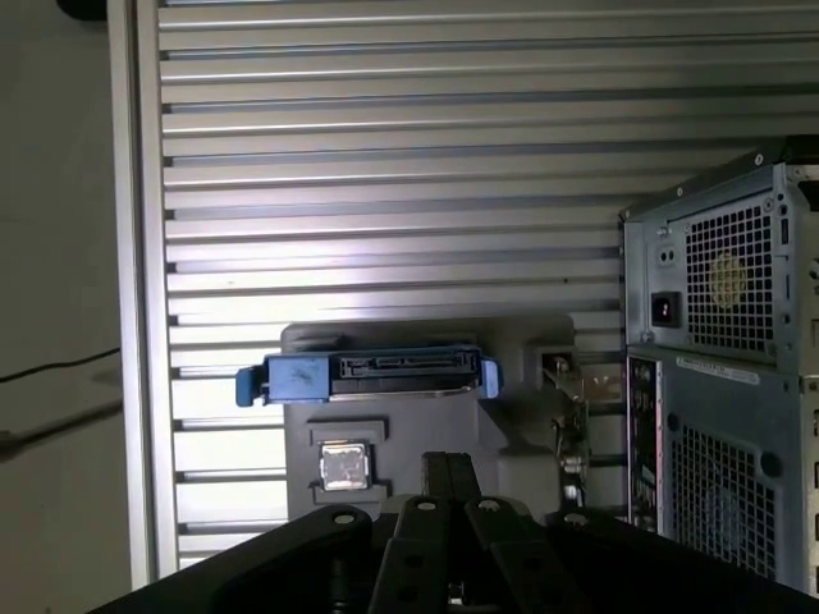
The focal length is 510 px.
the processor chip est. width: 3.5 centimetres.
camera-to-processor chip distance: 36.1 centimetres.
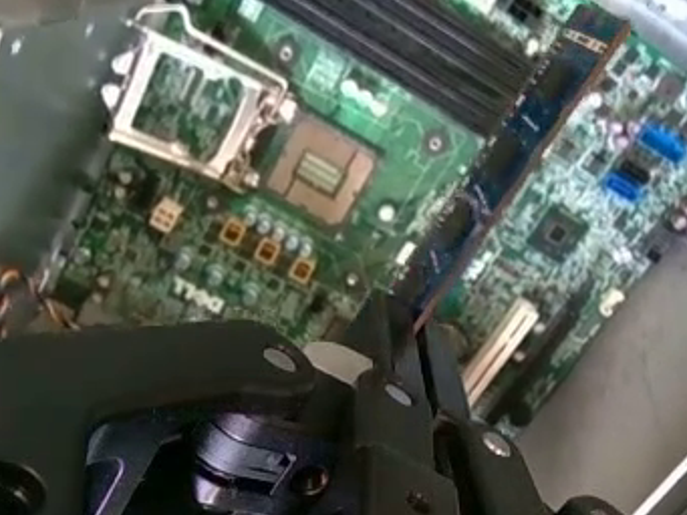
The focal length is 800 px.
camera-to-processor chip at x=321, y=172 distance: 36.3 centimetres.
